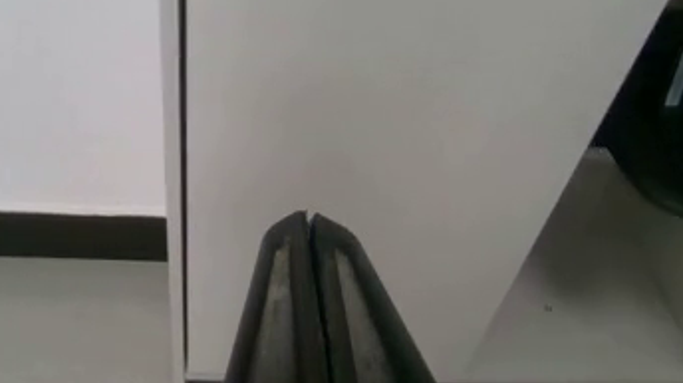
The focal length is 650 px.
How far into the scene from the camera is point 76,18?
20.39 inches

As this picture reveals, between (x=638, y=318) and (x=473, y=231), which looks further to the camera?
(x=638, y=318)

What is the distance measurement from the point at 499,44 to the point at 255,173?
141 millimetres

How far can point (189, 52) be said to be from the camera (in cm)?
31.0

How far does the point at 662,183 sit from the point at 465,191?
11.3 centimetres

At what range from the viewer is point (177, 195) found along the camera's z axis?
360mm

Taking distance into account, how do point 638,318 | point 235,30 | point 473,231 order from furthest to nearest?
point 638,318, point 473,231, point 235,30

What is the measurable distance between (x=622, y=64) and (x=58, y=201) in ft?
1.666

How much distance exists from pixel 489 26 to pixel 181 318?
0.873ft

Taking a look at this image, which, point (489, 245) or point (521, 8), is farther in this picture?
point (489, 245)

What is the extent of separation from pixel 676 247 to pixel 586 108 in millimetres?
298

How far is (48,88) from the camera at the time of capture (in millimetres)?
548

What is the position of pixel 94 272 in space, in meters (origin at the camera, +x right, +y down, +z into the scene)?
(-0.261, 0.084, 0.642)

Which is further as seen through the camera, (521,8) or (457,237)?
(457,237)

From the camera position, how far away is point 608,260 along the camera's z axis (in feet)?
1.988

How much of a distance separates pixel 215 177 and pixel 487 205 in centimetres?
15.8

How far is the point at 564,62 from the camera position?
0.329m

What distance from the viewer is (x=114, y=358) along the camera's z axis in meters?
0.583

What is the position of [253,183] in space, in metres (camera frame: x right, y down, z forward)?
(-0.052, -0.004, 0.367)

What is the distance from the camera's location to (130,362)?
583mm

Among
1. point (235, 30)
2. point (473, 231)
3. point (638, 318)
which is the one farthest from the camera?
point (638, 318)

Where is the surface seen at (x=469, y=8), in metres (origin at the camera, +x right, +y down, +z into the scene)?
(0.055, -0.081, 0.307)

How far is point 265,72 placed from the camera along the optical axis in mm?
321
